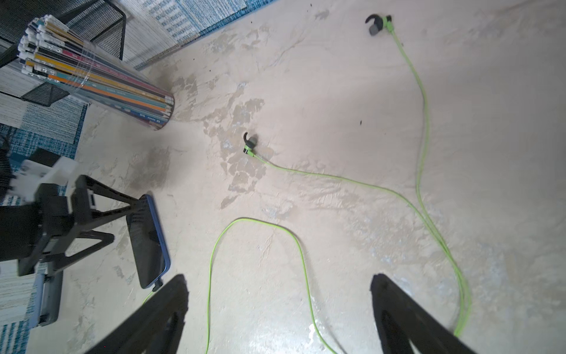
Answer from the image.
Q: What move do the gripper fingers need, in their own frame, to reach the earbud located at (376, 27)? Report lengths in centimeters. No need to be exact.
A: To touch the earbud located at (376, 27), the robot must shift its gripper 12 cm right, 13 cm up and 25 cm forward.
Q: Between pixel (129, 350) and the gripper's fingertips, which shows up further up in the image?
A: The gripper's fingertips are further up in the image.
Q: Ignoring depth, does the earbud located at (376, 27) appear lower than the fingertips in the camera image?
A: No.
